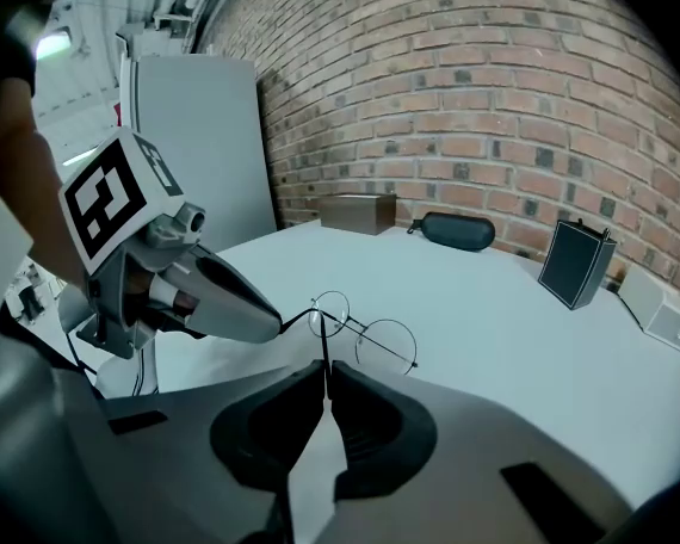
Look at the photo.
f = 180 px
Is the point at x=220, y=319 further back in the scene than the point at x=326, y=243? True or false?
False
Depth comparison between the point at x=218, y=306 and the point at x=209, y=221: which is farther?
The point at x=209, y=221
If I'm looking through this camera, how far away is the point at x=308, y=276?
30.8 cm
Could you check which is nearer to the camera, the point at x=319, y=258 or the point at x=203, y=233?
The point at x=319, y=258
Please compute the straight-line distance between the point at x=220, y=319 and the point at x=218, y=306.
1.0 cm
